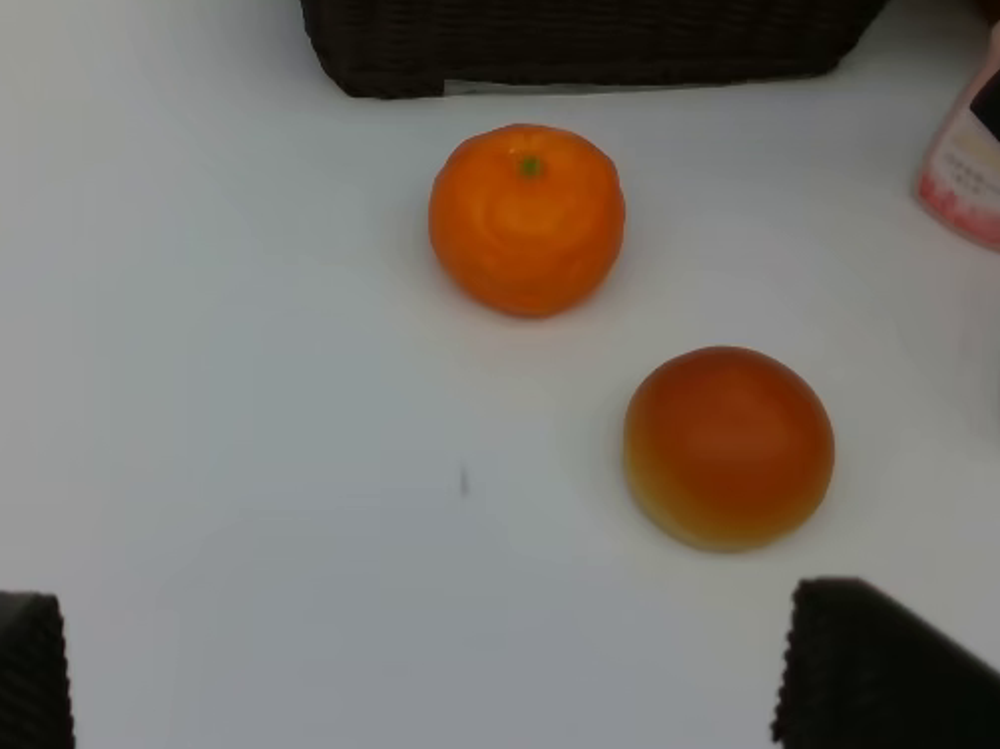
Input: Trimming a strip off just one side edge, which side, left or right, would you crop to cut out the tangerine near <528, 218> but keep the red-orange fruit near <732, 449>? Format: JSON
Output: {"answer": "left"}
Input: Which word wrongly describes where the tangerine near <528, 218> is relative to the red-orange fruit near <732, 449>, right or left? Format: JSON
Output: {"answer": "right"}
